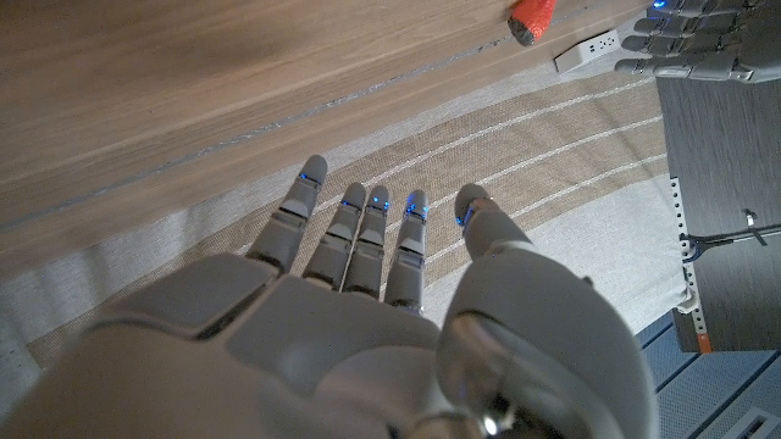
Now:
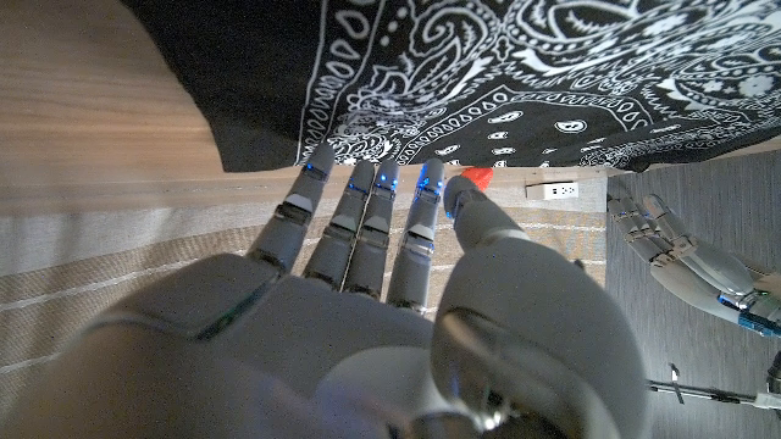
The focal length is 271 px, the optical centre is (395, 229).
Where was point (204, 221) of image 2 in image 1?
[224, 211]
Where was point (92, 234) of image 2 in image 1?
[119, 262]
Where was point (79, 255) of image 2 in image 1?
[115, 287]
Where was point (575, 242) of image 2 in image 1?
[623, 105]
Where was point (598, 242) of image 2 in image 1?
[650, 96]
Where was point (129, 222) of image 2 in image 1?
[150, 237]
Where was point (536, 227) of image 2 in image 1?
[575, 103]
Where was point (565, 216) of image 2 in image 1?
[605, 79]
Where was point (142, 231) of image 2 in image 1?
[166, 242]
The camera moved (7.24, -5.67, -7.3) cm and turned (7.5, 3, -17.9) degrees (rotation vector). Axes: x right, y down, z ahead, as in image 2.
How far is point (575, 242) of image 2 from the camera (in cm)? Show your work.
Same point in image 1: (623, 105)
Lens distortion: small, but non-square pixels can throw off triangulation
Depth ≈ 97.2 cm
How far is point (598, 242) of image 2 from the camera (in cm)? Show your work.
Same point in image 1: (650, 96)
Lens distortion: small, but non-square pixels can throw off triangulation
Depth ≈ 98.7 cm
